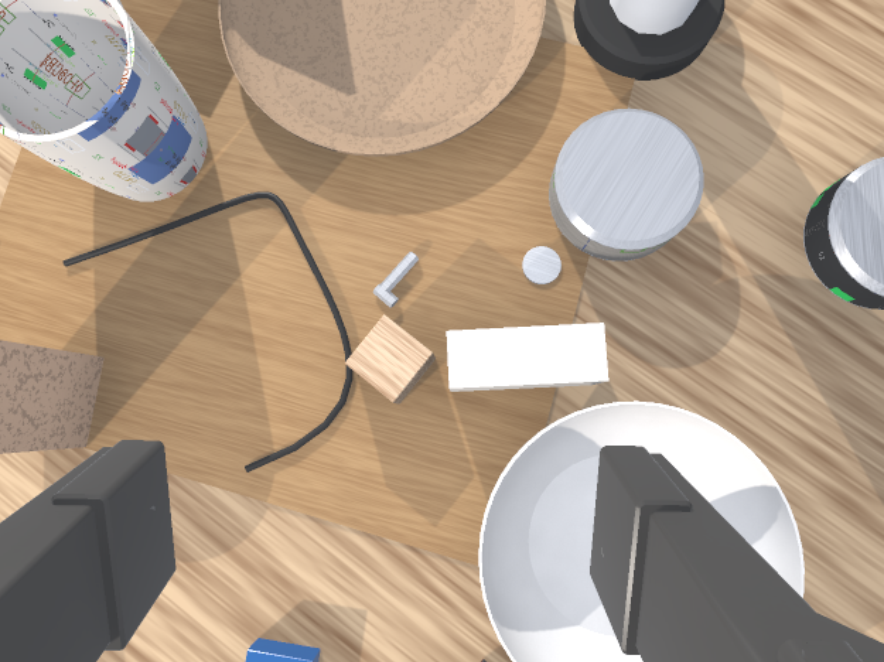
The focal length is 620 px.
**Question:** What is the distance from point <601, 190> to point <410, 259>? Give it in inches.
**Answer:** 4.7 in.

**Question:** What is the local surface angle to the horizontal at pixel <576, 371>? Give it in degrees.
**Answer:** 0°.

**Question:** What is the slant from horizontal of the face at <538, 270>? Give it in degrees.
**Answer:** 0°.

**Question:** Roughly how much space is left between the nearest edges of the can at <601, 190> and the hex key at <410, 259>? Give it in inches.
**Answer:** 3.4 in.

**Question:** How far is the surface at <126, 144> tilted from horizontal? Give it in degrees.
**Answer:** 89°.

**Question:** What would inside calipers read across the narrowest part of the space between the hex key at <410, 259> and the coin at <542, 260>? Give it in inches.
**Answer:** 2.5 in.

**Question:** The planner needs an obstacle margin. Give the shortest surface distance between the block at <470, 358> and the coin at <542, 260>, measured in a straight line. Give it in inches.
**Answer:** 1.3 in.

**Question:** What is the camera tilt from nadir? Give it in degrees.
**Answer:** 8°.

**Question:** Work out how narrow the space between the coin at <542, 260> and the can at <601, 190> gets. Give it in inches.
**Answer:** 0.4 in.

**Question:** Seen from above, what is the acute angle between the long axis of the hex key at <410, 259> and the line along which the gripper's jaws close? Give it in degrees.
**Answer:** 49°.

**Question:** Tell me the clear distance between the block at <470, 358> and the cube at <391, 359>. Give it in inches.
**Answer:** 0.3 in.

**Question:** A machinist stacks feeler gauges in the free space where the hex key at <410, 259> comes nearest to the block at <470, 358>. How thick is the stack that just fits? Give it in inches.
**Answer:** 1.6 in.

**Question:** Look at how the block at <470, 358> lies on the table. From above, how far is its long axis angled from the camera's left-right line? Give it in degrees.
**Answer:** 3°.

